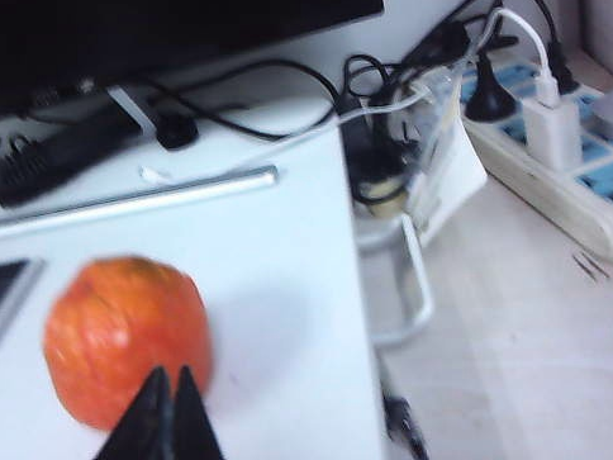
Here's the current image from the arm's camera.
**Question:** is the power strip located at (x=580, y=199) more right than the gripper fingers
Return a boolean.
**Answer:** True

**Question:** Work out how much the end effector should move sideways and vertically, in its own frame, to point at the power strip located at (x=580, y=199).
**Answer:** Right by 21.5 cm, then down by 12.2 cm.

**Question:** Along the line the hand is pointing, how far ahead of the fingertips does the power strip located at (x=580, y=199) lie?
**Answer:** 22.2 cm.

